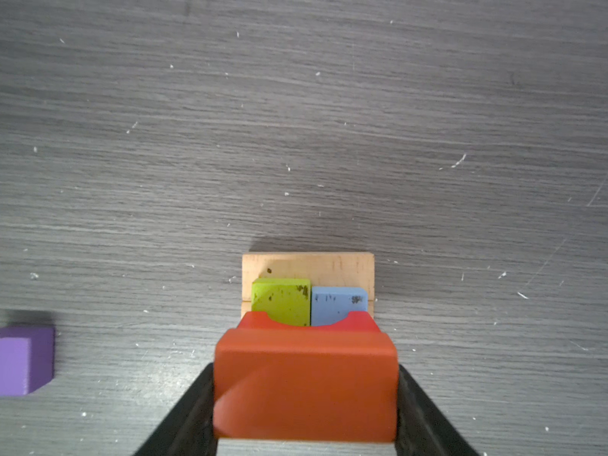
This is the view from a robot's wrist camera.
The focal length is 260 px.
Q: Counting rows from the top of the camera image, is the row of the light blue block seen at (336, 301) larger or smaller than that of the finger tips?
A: smaller
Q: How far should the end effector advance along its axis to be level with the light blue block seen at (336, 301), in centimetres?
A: roughly 3.6 cm
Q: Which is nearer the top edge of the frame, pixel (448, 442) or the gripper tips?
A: the gripper tips
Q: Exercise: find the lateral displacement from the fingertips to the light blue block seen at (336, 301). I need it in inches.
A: right: 0.4 in
